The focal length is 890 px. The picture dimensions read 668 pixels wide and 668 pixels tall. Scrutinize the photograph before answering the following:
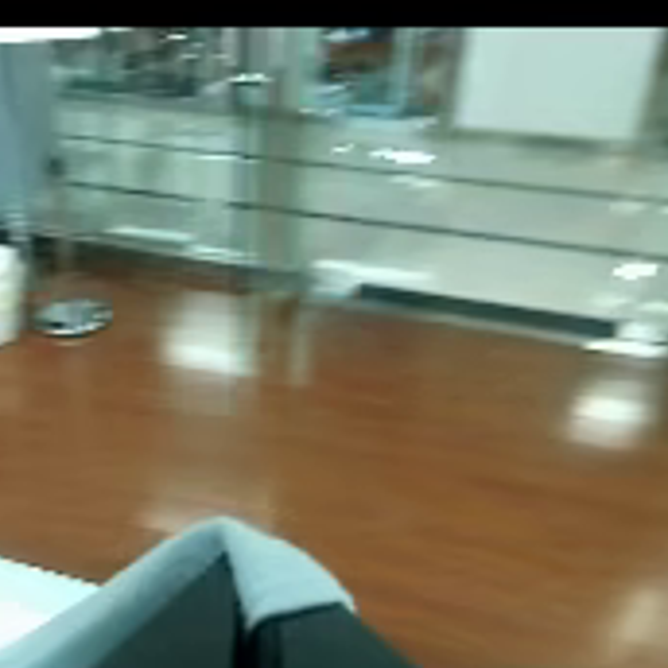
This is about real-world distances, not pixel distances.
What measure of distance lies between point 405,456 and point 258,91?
2.589 feet

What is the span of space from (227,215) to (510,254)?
1.833 feet

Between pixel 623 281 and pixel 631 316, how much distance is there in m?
0.07

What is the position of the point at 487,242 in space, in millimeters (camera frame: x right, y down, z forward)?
(268, -159, 1624)

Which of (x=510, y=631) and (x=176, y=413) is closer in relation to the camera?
(x=510, y=631)

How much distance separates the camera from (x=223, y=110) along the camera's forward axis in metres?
1.69

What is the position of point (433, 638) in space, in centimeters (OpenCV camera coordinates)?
(10.4, 31.8, 92.3)

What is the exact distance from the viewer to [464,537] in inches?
41.92

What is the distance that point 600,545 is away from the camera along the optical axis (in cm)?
107.3

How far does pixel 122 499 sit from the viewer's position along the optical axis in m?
1.10

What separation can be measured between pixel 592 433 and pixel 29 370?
837 mm

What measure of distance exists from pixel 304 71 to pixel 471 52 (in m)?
0.29

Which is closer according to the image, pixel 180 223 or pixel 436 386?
pixel 436 386

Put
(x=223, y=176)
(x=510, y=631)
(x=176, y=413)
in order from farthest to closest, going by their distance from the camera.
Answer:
(x=223, y=176)
(x=176, y=413)
(x=510, y=631)

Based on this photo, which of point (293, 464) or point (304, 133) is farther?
point (304, 133)

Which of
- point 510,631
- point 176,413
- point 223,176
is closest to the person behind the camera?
point 510,631

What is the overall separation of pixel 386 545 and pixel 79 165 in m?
1.17

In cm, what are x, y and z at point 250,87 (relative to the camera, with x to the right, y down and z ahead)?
(-15.4, -44.9, 165.3)

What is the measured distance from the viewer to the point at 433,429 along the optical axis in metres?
1.26

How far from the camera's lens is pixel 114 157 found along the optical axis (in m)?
1.82

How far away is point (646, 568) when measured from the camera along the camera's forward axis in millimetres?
1046

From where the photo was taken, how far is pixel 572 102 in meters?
1.47

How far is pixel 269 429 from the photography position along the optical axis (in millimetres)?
1245
